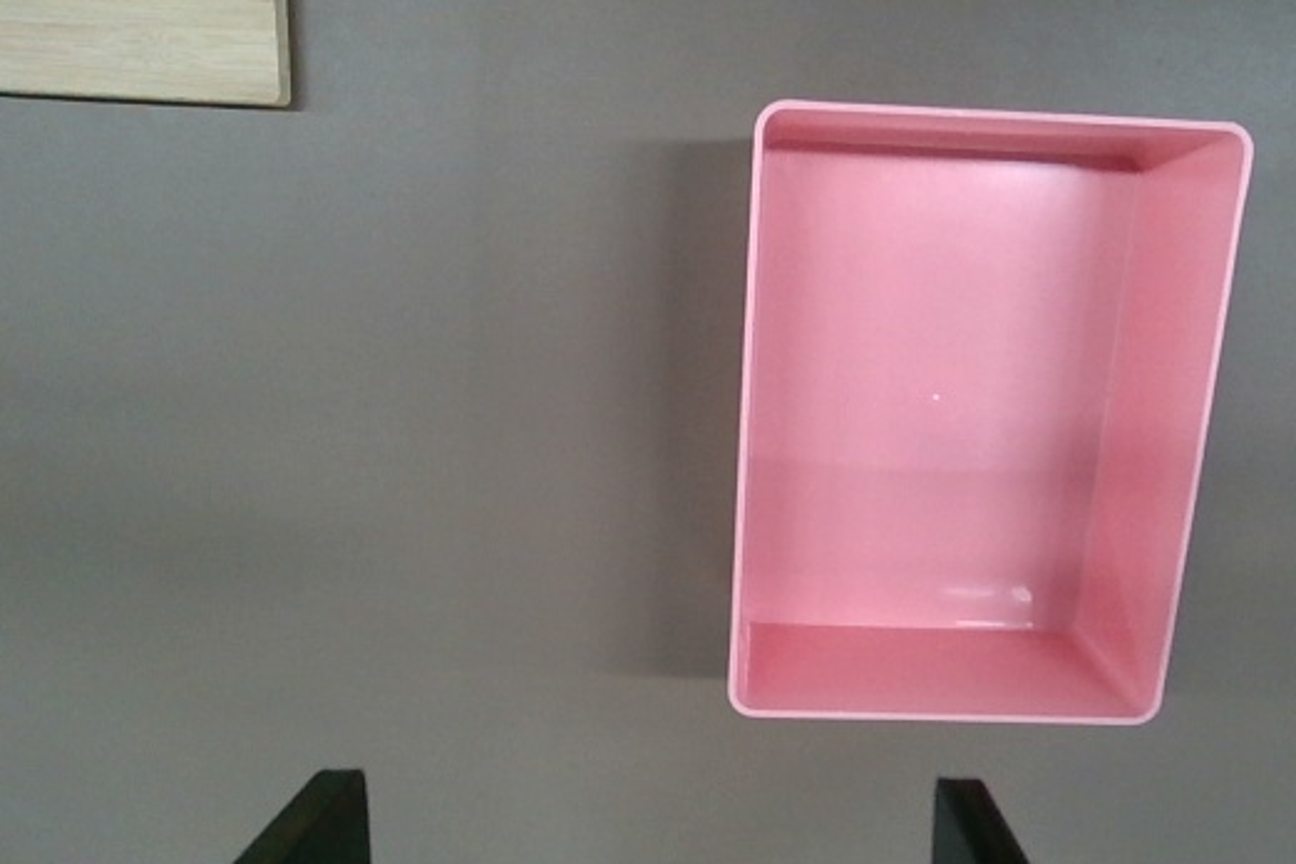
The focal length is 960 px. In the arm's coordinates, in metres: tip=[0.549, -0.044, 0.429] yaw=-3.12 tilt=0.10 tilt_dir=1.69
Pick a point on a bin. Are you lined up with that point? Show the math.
Bin: pixel (1178, 445)
Going straight down, the gripper lands at: (691, 388)
Error right in the picture ≈ 0.261 m
Error up in the picture ≈ -0.020 m
Picture right, in the arm's axes = (cos(yaw), sin(yaw)) = (cos(-3.12), sin(-3.12)) = (-1.000, -0.022)
Picture up, in the arm's axes = (-sin(yaw), cos(yaw)) = (0.022, -1.000)
Move = error right × picture right + error up × picture up = 0.261 × (-1.000, -0.022) + (-0.020) × (0.022, -1.000) = (-0.261, 0.014) m
Goal = tip + move = (0.549, -0.044) + (-0.261, 0.014) = (0.288, -0.030) m
Length of the move = √((-0.261)² + 0.014²) = 0.261 m
Lined up (within 0.02 m)? 0.261 ≥ 0.02, so no
